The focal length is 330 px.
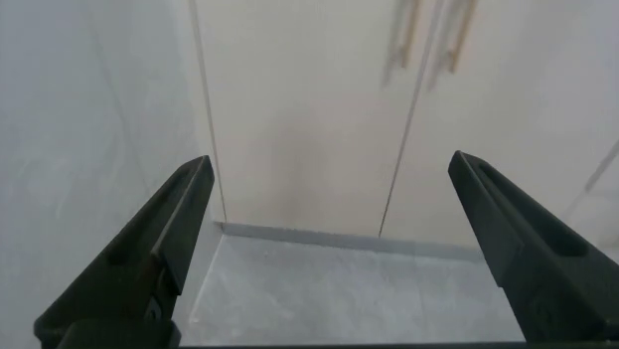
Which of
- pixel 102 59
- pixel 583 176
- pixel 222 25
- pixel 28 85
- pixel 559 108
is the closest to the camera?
pixel 28 85

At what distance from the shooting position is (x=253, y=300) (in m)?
0.76

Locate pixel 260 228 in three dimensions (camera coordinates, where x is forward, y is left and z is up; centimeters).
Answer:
(87.2, 13.1, -14.4)

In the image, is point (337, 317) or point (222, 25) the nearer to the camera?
point (222, 25)

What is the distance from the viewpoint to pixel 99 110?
377 millimetres

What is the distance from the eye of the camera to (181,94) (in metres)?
0.56

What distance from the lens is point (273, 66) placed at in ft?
1.83

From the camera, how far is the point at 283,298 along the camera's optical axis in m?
0.77

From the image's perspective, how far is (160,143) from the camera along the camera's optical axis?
514mm

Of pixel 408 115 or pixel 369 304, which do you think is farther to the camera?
pixel 369 304

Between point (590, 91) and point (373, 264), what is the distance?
586 millimetres

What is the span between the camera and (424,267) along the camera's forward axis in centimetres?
87.3

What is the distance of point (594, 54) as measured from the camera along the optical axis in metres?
0.54

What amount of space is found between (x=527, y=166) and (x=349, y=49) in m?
0.45

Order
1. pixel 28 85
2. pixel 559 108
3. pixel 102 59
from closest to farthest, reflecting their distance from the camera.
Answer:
1. pixel 28 85
2. pixel 102 59
3. pixel 559 108

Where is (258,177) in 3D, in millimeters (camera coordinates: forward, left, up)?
(703, 110, -6)

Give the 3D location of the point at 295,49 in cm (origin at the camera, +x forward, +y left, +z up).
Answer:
(54.0, 2.3, 20.7)

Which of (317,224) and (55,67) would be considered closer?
(55,67)

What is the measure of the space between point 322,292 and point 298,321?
94mm

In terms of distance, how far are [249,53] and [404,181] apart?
16.06 inches

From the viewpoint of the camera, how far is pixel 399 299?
2.612 feet

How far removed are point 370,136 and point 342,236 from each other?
345mm

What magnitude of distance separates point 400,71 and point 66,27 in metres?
0.47
